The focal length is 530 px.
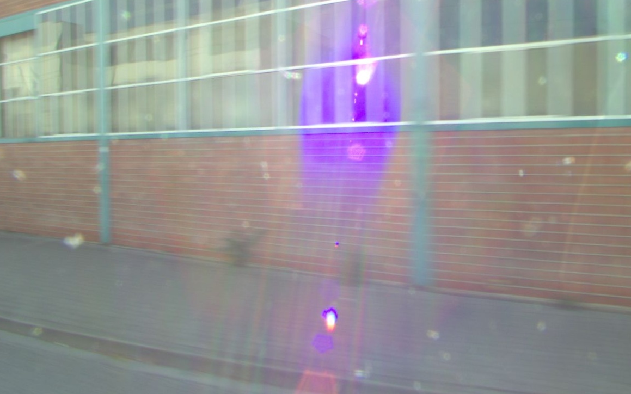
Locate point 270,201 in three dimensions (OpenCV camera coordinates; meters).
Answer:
(-0.52, 0.05, 6.28)

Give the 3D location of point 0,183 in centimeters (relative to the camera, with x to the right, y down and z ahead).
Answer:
(-556, -25, 977)

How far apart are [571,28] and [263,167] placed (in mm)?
3559

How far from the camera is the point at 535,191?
4675 mm

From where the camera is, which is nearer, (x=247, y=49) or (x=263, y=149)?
(x=263, y=149)

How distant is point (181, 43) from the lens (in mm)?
8048

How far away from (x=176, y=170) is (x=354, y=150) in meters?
2.75

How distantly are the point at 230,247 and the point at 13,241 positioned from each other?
4.32 meters

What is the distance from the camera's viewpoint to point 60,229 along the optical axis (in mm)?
8754

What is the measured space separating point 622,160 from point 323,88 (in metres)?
3.44

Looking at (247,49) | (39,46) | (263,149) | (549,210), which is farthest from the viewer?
(39,46)

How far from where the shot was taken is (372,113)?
20.5ft

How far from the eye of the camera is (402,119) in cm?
604

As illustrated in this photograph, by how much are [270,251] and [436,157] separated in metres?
2.30

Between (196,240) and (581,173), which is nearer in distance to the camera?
(581,173)

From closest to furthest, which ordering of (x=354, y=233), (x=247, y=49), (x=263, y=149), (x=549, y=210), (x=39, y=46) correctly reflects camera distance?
(x=549, y=210)
(x=354, y=233)
(x=263, y=149)
(x=247, y=49)
(x=39, y=46)

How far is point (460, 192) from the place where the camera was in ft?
16.4

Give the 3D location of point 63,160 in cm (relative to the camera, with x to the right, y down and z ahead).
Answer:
(-395, -56, 862)

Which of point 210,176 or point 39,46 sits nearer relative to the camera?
point 210,176

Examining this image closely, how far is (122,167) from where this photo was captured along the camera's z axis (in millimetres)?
7781

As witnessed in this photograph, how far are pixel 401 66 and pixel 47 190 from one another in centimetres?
621

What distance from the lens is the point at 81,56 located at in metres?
9.44

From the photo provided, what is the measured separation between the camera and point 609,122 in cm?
433
